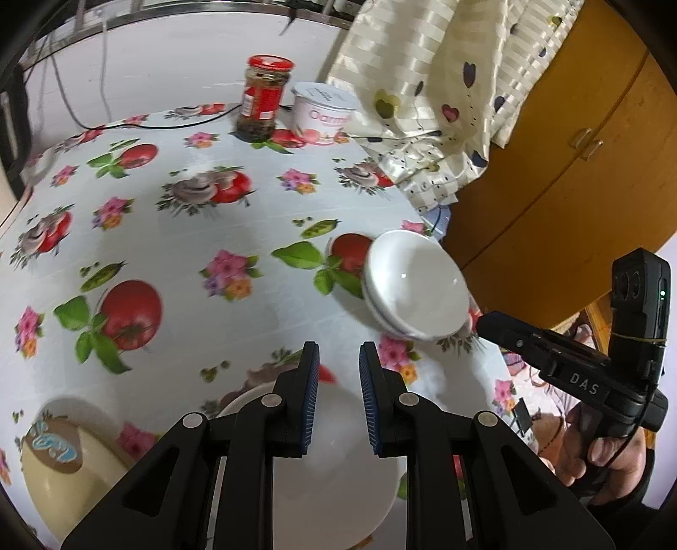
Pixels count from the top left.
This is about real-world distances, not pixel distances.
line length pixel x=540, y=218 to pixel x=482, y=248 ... 27.7 centimeters.
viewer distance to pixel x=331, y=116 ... 34.4 centimeters.
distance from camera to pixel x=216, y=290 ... 21.5 centimeters.
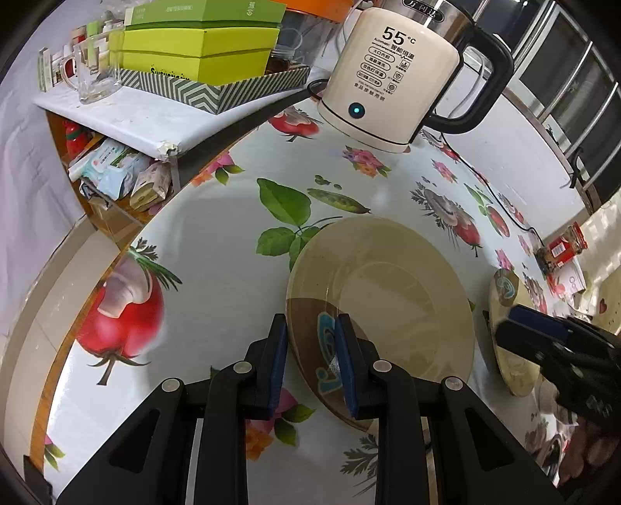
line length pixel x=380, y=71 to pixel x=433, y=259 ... 20.8 centimeters.
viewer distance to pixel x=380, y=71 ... 19.2 centimeters.
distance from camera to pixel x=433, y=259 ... 17.3 centimeters.
